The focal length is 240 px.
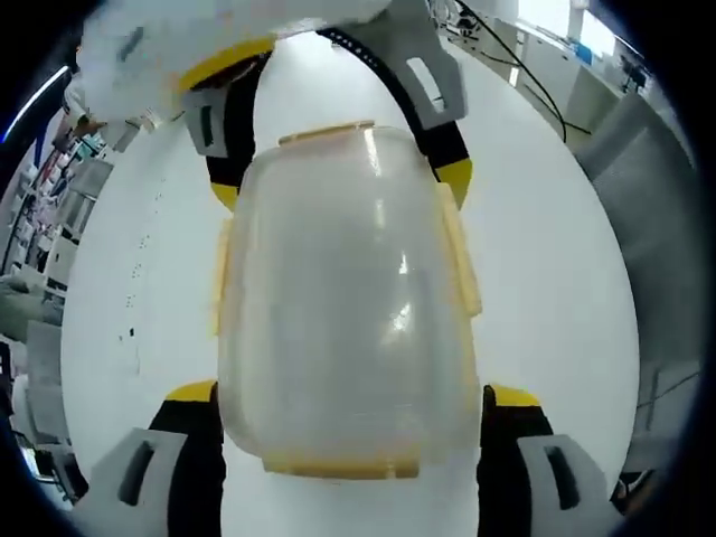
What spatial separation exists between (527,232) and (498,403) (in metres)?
0.152

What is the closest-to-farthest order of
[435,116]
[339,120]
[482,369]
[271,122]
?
1. [435,116]
2. [482,369]
3. [339,120]
4. [271,122]

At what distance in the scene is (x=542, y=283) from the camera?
14.4 centimetres

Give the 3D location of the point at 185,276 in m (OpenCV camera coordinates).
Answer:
(-0.171, 0.000, 0.197)

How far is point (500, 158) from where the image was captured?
18.9cm

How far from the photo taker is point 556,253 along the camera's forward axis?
0.149 metres

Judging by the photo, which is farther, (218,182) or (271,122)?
(271,122)

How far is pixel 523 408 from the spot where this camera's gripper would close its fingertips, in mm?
92

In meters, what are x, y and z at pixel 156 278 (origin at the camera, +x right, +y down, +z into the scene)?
(-0.232, 0.001, 0.206)

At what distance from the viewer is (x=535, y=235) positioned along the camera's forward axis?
0.516ft

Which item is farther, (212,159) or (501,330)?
(501,330)

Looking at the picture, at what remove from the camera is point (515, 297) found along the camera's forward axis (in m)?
0.145

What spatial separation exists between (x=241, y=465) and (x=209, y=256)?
19.2 centimetres

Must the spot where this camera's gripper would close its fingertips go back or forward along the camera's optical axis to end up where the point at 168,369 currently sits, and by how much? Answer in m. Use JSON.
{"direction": "forward", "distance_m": 0.042}

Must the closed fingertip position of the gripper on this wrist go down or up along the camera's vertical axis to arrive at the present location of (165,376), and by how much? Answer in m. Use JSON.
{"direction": "down", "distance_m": 0.048}

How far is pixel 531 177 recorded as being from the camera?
6.96 inches

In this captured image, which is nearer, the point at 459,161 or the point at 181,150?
the point at 459,161

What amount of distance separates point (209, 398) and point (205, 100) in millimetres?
137

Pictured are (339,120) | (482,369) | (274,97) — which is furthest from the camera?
(274,97)

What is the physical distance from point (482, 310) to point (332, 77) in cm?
41.1

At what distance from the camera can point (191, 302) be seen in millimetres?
185

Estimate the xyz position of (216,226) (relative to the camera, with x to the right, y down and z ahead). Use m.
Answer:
(-0.141, -0.052, 0.211)

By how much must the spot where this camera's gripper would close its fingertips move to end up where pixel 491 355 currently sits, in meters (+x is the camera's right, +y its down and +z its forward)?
(0.097, 0.003, 0.011)

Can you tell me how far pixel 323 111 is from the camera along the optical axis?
25.2 centimetres

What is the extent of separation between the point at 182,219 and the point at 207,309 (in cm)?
13.4

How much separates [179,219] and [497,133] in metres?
0.398

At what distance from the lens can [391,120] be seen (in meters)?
0.226
